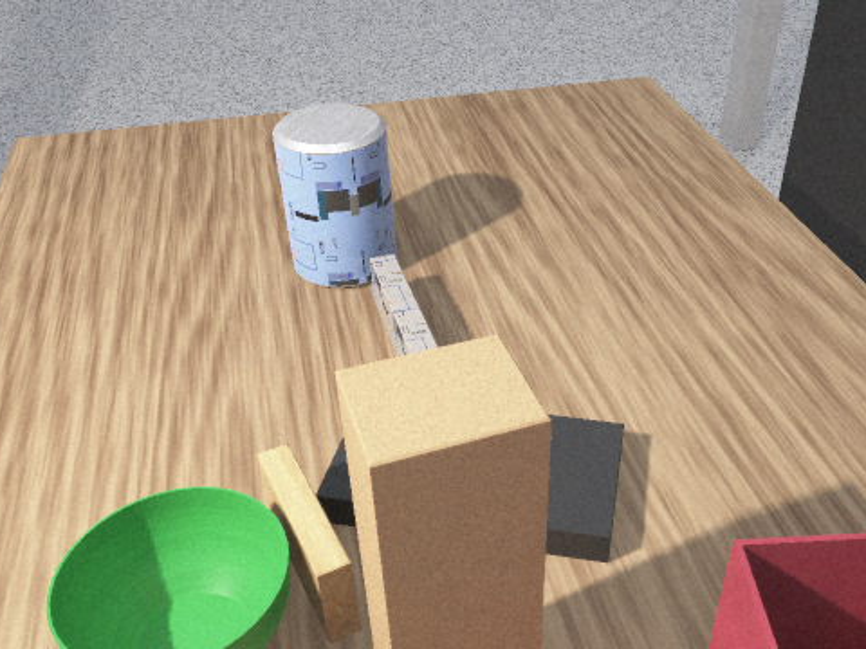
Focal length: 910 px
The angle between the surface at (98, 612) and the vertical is 32°.
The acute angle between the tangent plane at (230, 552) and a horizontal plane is 55°.
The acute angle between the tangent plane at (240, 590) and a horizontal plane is 41°.
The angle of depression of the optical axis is 36°.
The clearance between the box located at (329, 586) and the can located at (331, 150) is 20.1 cm.
